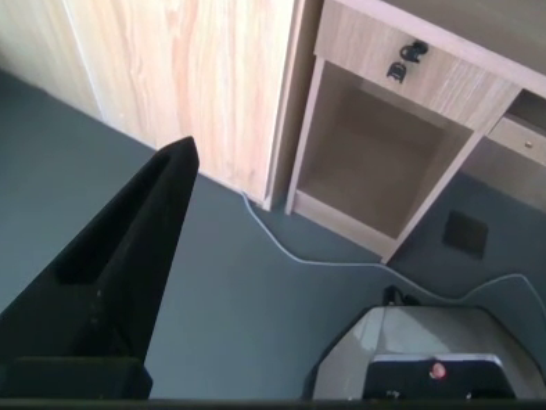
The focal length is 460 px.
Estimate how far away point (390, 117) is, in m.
1.12
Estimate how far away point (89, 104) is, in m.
1.00
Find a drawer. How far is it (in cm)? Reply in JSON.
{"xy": [448, 85], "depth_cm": 60.0}
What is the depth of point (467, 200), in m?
1.15
